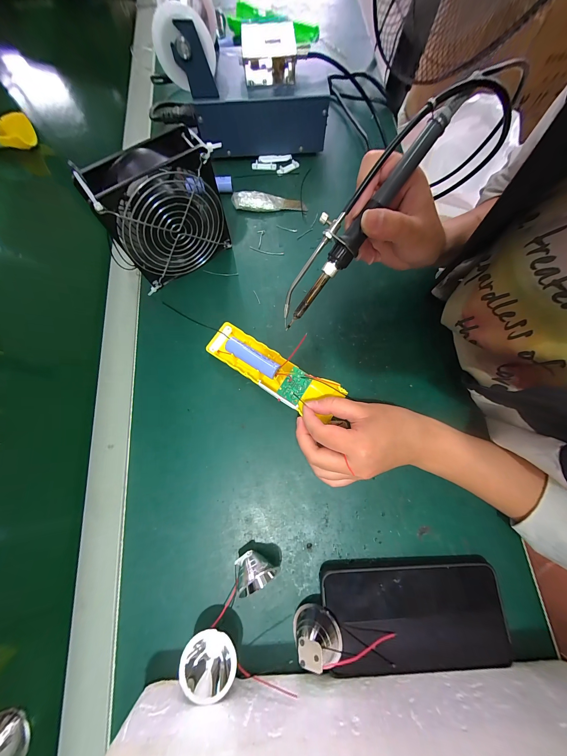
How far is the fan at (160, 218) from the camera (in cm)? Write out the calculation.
Edge pixels: (135, 144), (184, 276)
Physical span parallel to the image plane ~ 16.0 cm
Span in the image = sqrt((184 - 135)**2 + (276 - 144)**2) = 141 px
Focal length ~ 250 px
Depth = focal length * physical span / span in the image = 250 * 16.0 / 141 = 28.4 cm
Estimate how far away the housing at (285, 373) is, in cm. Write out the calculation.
Edge pixels: (219, 328), (344, 398)
Physical span parallel to the image plane ~ 16.3 cm
Span in the image = sqrt((344 - 219)**2 + (398 - 328)**2) = 143 px
Depth = focal length * physical span / span in the image = 250 * 16.3 / 143 = 28.5 cm
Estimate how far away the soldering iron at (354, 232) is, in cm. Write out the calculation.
Edge pixels: (456, 92), (287, 326)
Physical span parallel to the image plane ~ 23.2 cm
Span in the image = sqrt((456 - 287)**2 + (326 - 92)**2) = 289 px
Depth = focal length * physical span / span in the image = 250 * 23.2 / 289 = 20.1 cm
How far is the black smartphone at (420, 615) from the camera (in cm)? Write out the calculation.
Edge pixels: (322, 603), (499, 592)
Physical span parallel to the image plane ~ 16.1 cm
Span in the image = sqrt((499 - 322)**2 + (603 - 592)**2) = 177 px
Depth = focal length * physical span / span in the image = 250 * 16.1 / 177 = 22.7 cm
